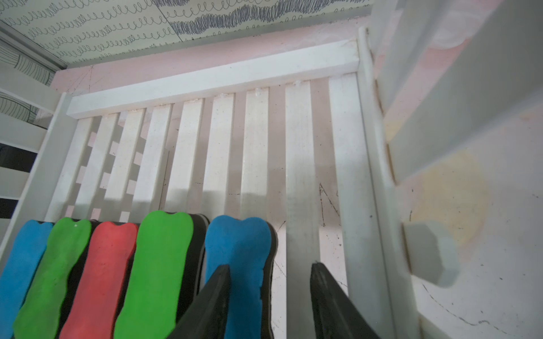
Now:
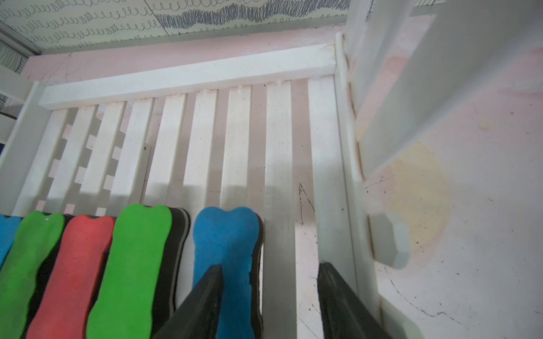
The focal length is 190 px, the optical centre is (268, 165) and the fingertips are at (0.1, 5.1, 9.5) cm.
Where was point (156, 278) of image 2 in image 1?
[179, 286]
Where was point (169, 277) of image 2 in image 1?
[192, 286]
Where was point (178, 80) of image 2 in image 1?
[195, 86]
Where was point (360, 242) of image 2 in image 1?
[394, 254]
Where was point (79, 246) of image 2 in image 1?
[106, 253]
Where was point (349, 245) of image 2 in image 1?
[380, 255]
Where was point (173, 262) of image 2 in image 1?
[195, 270]
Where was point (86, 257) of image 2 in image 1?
[112, 264]
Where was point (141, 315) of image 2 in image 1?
[166, 323]
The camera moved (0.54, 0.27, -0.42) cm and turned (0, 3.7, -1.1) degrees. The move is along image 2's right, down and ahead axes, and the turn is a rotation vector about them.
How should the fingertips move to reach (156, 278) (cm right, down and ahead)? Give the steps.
In image 1: (179, 286)
Lens distortion: small
With the camera's turn undone = (179, 286) rotated by (0, -3.7, 1.1) degrees = (161, 288)
Disparity in y = 288 - 278 = 10 px
Pixels from centre = 288 - 165 = 123 px
Depth = (focal length × move down - pixels from centre × move ahead) / disparity = (190 × 0.27 - 123 × (-0.42)) / 10 = (51.3 - (-51.66)) / 10 = 102.96 / 10 = 10.3 cm
Right of the camera ≈ -6.1 cm
Down from the camera ≈ 5.7 cm
Offset = (right, down, depth) - fingertips = (-6.1, 5.7, 10.3) - (0.1, 5.1, 9.5) = (-6.2, 0.6, 0.8) cm
Would closing now pinch that exact spot? no
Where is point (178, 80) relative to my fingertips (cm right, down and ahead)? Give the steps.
In image 1: (195, 86)
Lens distortion: small
With the camera's turn undone = (195, 86) rotated by (0, -3.7, 1.1) degrees = (182, 82)
Disparity in x = 182 - 178 = 4 px, too small to triangulate
Estimated depth ≈ 15.9 cm
Right of the camera ≈ -7.5 cm
Down from the camera ≈ -6.6 cm
Offset = (right, down, depth) - fingertips = (-7.5, -6.6, 15.9) - (0.1, 5.1, 9.5) = (-7.6, -11.7, 6.4) cm
Would closing now pinch that exact spot? no
